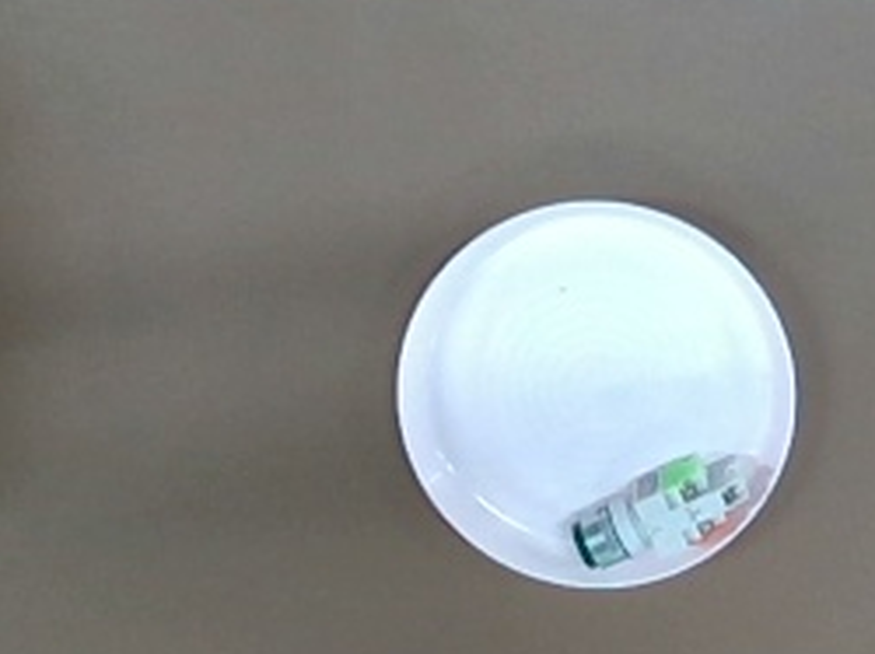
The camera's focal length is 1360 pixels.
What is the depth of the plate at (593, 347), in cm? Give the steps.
Actual size ≈ 18.4 cm
Edge pixels: (400, 393), (796, 393)
Size in pixels = 796 - 400 = 396 px
Distance = focal length * actual size / size in pixels = 1360 * 18.4 / 396 = 63.2 cm
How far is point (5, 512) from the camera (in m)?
0.667
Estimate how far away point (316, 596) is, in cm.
66.5
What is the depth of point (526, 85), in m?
0.622
